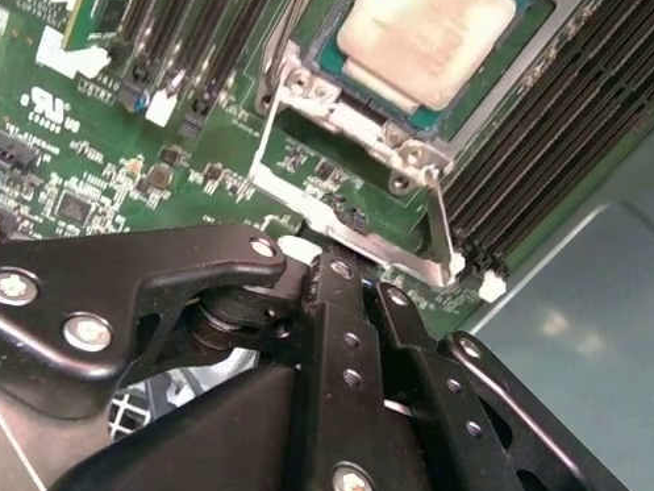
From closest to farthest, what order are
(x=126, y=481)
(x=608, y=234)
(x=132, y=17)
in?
(x=126, y=481) < (x=132, y=17) < (x=608, y=234)

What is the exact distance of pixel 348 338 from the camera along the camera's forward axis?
0.094 m

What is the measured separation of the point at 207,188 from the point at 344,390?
13.2cm

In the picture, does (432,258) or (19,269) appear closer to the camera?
(19,269)

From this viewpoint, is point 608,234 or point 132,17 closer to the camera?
point 132,17

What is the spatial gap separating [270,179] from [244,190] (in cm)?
1.1

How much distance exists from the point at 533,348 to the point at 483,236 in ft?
0.147

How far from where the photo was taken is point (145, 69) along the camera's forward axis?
161mm

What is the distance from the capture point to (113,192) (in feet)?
0.633

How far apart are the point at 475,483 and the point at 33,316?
6.4 cm

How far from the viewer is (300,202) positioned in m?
0.193

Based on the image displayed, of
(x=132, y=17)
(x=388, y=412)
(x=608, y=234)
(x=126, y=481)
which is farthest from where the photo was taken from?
(x=608, y=234)

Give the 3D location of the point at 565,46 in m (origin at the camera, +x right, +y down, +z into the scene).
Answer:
(0.076, -0.063, 0.172)

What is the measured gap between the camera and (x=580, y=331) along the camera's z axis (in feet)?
0.579

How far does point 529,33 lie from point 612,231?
7.3 cm

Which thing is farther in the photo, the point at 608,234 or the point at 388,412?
the point at 608,234

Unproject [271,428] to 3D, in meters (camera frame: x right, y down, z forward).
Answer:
(-0.008, 0.026, 0.073)

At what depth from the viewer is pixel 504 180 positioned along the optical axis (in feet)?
0.633

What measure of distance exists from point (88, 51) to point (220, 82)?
4.1cm

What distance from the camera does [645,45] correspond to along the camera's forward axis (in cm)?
17.3

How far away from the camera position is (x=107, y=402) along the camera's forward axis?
69mm

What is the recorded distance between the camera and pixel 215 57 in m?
0.168

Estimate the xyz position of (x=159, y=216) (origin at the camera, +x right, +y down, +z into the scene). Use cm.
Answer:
(-6.4, -1.1, 19.9)
